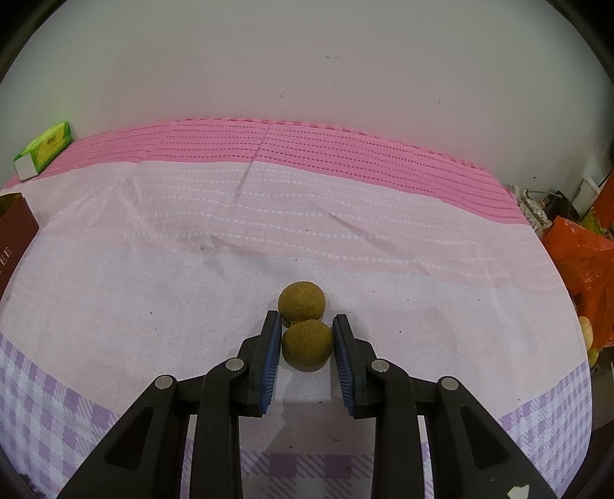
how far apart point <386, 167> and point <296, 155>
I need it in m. Best guess: 0.120 m.
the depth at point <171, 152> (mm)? It's about 236 mm away.
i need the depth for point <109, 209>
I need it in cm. About 16.2 cm from the camera.
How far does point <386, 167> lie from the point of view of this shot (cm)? 28.2 cm, roughly.
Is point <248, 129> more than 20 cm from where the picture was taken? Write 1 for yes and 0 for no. 1
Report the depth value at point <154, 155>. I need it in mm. Maybe 229 mm.
